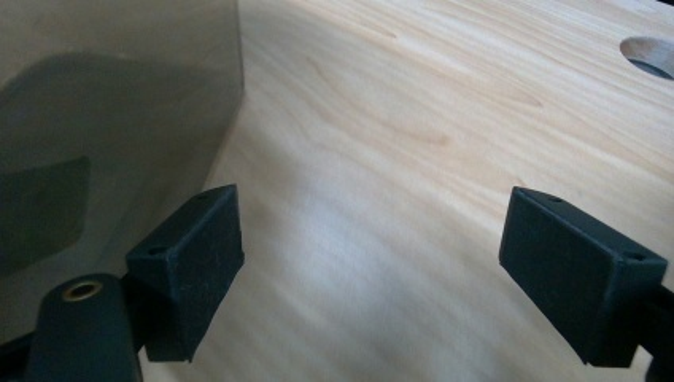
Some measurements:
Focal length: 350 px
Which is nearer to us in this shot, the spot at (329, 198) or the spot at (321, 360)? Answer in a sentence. The spot at (321, 360) is the nearer one.
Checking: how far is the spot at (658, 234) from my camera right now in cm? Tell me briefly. Around 14.7 cm.
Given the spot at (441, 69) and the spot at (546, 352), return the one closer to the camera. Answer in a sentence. The spot at (546, 352) is the nearer one.
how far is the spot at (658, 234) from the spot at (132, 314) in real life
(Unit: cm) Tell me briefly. Straight line: 19.6 cm.
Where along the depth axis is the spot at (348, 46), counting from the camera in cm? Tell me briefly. 21.6 cm, roughly.
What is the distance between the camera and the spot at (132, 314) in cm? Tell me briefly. Approximately 6.2 cm.
